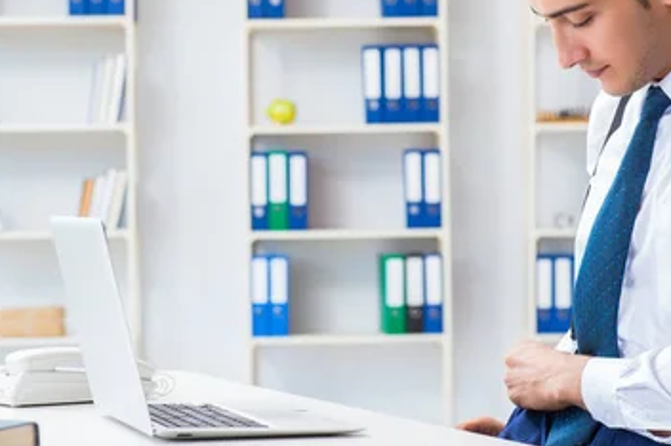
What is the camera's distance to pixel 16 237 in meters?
5.24

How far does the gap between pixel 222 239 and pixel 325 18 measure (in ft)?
2.98

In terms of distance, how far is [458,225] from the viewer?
5.66m

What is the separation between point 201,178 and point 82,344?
12.2 feet

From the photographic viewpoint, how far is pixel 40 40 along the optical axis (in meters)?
5.50

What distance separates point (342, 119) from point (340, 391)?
3.34 ft

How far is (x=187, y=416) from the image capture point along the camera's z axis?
1.82m

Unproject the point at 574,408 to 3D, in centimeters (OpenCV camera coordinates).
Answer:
(27, 21, 171)

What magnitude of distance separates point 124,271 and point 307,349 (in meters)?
0.74

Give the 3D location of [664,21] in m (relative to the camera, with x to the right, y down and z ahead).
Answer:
(0.37, -0.23, 1.71)

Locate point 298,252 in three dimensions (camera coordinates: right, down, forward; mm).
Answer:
(-138, 109, 5610)

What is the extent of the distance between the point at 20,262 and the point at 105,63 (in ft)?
2.67

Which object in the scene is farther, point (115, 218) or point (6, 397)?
point (115, 218)

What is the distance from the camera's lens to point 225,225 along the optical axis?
18.4 ft

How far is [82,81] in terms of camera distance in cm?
553

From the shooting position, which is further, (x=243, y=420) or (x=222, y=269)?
(x=222, y=269)

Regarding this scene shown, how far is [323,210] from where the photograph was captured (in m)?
5.60

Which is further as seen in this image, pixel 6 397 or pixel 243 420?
pixel 6 397

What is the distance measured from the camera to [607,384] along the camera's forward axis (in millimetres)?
1608

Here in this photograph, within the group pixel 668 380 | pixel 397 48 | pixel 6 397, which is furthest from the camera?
pixel 397 48

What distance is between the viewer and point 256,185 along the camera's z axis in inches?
208

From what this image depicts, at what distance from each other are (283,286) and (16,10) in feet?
4.66

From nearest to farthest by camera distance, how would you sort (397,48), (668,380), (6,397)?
(668,380) < (6,397) < (397,48)
